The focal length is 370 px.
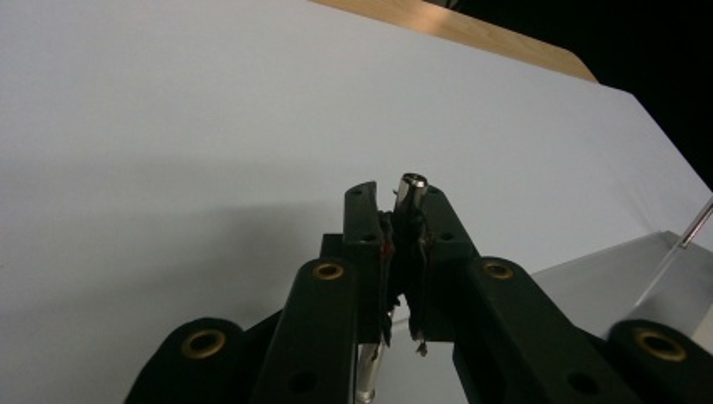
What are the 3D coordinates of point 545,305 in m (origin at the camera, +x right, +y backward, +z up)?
(0.032, -0.062, -0.018)

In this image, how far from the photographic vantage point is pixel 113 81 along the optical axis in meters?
0.13

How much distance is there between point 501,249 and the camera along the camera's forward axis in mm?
185

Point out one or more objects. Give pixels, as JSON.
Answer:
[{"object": "slim steel pin", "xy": [407, 192]}]

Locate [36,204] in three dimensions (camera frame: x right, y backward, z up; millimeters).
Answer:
(-87, -99, -1)

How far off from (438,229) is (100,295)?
0.09 meters

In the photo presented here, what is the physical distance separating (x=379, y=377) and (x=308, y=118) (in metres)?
0.11

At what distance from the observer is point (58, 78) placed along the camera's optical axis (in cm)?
11.9

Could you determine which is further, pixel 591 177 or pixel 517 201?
pixel 591 177

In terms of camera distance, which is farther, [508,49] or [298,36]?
[508,49]

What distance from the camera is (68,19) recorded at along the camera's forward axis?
0.435ft

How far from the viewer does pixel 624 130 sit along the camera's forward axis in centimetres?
39.6

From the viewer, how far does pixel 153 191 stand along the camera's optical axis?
0.12 m

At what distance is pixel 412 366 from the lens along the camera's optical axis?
126 millimetres

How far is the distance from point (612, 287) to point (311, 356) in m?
0.23

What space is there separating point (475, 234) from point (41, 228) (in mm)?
166

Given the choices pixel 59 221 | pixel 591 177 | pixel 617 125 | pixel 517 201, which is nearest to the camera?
pixel 59 221

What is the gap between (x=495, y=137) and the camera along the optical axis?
24.4 centimetres
